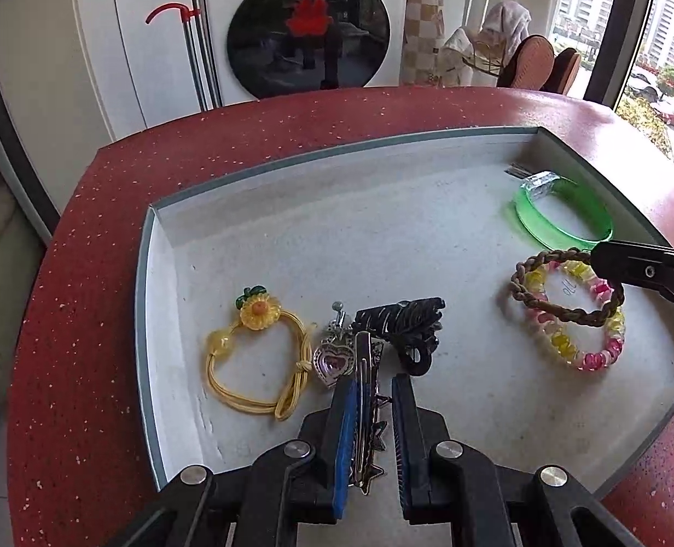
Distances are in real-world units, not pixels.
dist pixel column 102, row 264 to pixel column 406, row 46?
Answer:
The distance is about 119.6 cm.
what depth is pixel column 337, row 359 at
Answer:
Approximately 13.9 cm.
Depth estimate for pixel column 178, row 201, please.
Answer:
Close to 17.6 cm.
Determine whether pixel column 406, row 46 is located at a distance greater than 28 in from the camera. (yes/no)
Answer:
yes
